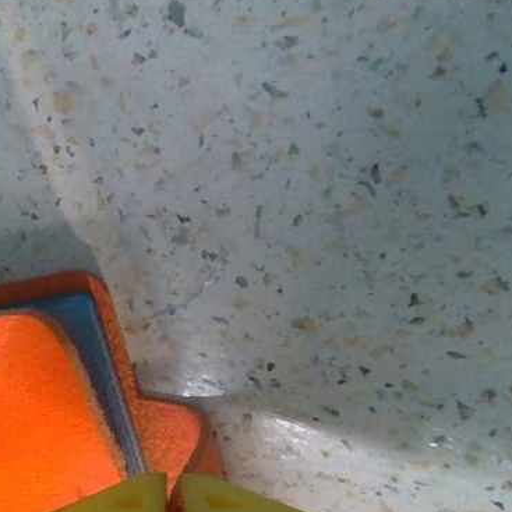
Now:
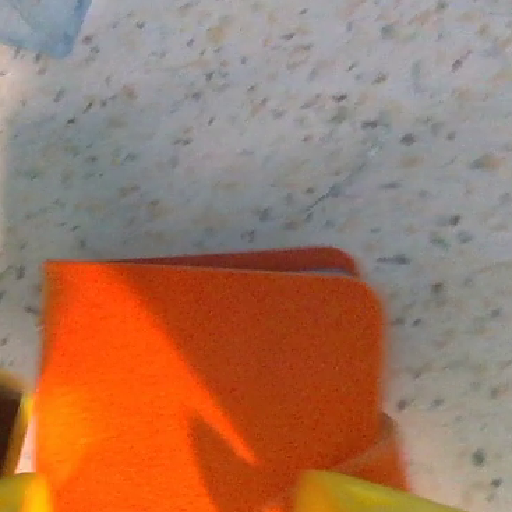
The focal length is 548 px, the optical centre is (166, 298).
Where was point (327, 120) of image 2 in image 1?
[170, 238]
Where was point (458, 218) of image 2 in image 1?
[273, 365]
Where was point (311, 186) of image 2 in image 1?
[151, 298]
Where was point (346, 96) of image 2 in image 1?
[190, 219]
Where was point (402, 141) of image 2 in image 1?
[236, 281]
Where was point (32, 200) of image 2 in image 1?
out of view
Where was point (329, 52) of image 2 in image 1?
[178, 163]
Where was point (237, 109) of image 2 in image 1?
[84, 197]
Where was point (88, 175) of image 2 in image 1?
out of view
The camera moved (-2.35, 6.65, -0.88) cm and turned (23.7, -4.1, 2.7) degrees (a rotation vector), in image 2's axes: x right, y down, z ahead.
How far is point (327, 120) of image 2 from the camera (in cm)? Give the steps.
Same point in image 1: (170, 238)
Lens distortion: small
Without the rotation = (170, 238) rotated by (-23.7, 4.1, -2.7) degrees = (213, 469)
Disparity in y = 469 - 120 = 349 px
Pixels from centre = 469 - 298 = 171 px
Depth = (focal length * move down - pixels from centre * move ahead) / disparity = (548 * 6.65 - 171 * (-0.88)) / 349 = (3644.2 - (-150.48)) / 349 = 3794.68 / 349 = 10.9 cm
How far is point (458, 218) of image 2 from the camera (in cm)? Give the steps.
Same point in image 1: (273, 365)
Lens distortion: small
Without the rotation = (273, 365) rotated by (-23.7, 4.1, -2.7) degrees = (344, 619)
Disparity in y = 619 - 218 = 401 px
Pixels from centre = 619 - 298 = 321 px
Depth = (focal length * move down - pixels from centre * move ahead) / disparity = (548 * 6.65 - 321 * (-0.88)) / 401 = (3644.2 - (-282.48)) / 401 = 3926.68 / 401 = 9.8 cm
